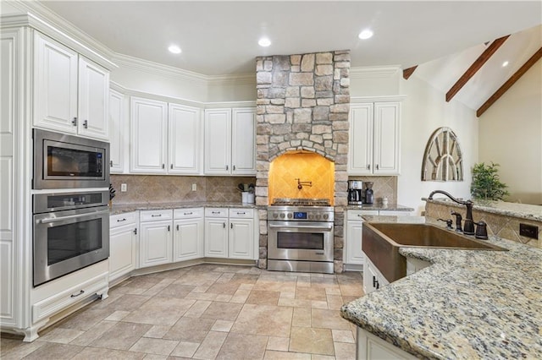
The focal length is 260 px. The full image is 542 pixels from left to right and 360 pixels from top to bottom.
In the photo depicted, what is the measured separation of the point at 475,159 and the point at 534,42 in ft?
8.84

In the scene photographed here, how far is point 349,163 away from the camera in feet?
13.5

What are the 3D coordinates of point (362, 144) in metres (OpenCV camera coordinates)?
(1.44, -0.55, 4.06)

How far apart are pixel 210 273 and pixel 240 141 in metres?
2.05

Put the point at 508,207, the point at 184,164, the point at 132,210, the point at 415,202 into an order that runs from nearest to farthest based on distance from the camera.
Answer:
1. the point at 508,207
2. the point at 132,210
3. the point at 184,164
4. the point at 415,202

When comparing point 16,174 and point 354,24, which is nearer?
point 16,174

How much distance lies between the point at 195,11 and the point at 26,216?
2.49m

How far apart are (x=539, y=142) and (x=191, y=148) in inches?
295

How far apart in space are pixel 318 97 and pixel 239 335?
311cm

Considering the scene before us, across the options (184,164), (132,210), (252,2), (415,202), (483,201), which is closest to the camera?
(483,201)

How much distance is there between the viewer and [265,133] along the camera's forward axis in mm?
3852

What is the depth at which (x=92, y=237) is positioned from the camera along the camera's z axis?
8.64ft

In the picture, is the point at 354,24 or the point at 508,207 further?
the point at 354,24

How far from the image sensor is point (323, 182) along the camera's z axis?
4.35 metres

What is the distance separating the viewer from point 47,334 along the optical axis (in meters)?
2.19

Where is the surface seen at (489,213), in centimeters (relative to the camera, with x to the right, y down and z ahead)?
(148, 23, 176)

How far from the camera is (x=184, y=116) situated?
13.6 feet

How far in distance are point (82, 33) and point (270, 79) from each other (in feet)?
7.96

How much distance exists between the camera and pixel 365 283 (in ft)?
8.74

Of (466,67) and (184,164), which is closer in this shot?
(184,164)

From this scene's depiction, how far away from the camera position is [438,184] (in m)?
5.50

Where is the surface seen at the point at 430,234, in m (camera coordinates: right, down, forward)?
(1.29, 0.44, 2.10)

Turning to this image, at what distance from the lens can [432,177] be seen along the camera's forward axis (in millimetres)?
5234
